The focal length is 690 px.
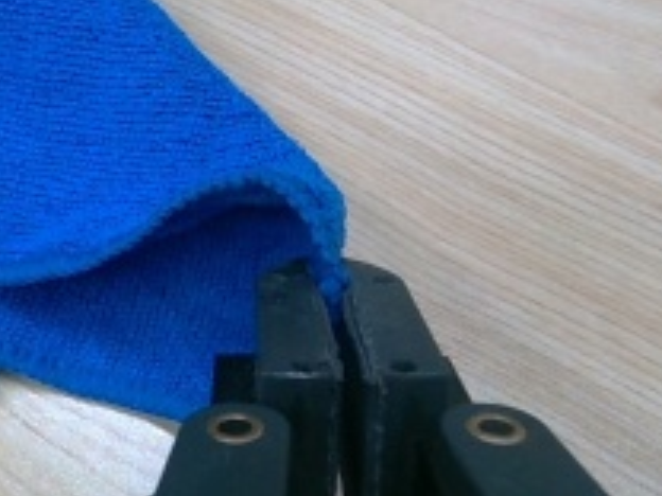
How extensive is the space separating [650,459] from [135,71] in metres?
0.117

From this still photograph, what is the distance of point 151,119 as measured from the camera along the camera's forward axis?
0.403 feet

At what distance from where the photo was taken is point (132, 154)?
0.119m

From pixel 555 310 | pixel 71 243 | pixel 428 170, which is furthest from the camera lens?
pixel 428 170

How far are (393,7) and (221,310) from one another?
4.47 inches

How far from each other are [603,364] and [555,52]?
89 mm

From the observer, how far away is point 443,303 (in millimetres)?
143

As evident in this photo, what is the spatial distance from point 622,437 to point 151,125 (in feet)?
0.331

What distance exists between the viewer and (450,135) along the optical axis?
17.0cm

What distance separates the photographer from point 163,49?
134 millimetres

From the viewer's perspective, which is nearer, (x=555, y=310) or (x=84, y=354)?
(x=84, y=354)

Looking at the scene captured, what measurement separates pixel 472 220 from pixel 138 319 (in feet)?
0.248

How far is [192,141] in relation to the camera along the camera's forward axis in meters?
0.118

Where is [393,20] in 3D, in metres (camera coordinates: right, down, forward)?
(0.016, -0.062, 0.195)

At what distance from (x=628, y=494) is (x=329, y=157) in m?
0.093

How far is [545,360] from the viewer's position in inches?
5.35

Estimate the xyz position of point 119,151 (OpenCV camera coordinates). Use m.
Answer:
(-0.038, -0.017, 0.120)

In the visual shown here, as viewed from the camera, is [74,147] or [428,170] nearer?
[74,147]

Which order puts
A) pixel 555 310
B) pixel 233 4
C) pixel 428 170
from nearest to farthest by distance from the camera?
pixel 555 310
pixel 428 170
pixel 233 4

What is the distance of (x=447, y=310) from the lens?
0.142 metres

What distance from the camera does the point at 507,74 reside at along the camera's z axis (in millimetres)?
182

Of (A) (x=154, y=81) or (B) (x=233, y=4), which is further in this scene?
(B) (x=233, y=4)

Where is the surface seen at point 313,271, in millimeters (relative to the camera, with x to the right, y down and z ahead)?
(-3, 4, 108)
